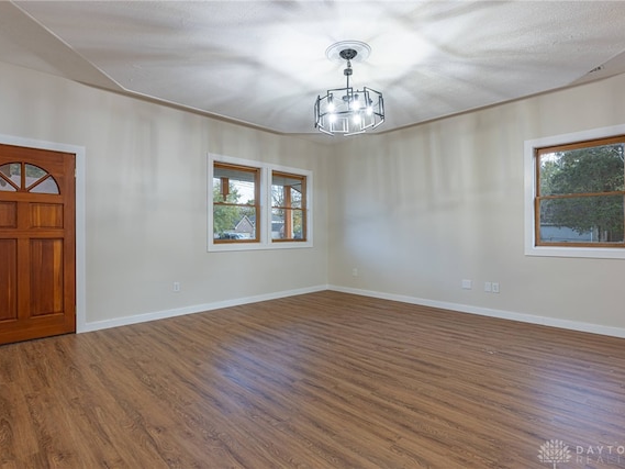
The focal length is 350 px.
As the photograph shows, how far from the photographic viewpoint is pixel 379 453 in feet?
5.81

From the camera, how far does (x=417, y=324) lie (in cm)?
421

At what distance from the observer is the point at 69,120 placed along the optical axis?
3806 millimetres

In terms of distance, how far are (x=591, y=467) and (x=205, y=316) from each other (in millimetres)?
4005

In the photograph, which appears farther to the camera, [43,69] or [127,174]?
[127,174]

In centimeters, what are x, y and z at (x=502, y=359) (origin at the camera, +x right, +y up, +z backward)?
(166, -110, -305)

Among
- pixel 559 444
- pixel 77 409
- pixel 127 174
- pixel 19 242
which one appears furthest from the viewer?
pixel 127 174

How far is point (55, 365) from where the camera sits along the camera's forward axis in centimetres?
291

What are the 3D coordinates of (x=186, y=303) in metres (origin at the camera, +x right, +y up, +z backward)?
(-1.74, -0.95, -4.74)

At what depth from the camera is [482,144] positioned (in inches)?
184

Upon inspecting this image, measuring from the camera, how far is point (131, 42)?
2.74 metres

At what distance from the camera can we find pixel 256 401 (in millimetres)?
2320

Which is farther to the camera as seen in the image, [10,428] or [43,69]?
[43,69]

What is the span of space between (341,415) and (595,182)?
12.7 feet

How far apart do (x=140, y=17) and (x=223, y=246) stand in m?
3.24

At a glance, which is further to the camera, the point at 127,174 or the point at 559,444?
the point at 127,174

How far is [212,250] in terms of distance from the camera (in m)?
5.02

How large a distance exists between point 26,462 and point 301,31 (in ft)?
10.3

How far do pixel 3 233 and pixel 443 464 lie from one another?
4.25 meters

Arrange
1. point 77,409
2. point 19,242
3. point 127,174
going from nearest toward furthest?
1. point 77,409
2. point 19,242
3. point 127,174

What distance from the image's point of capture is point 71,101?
3.82m

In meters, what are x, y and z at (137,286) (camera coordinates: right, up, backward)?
(-2.19, -0.65, -4.30)

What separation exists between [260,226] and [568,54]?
4.31 metres
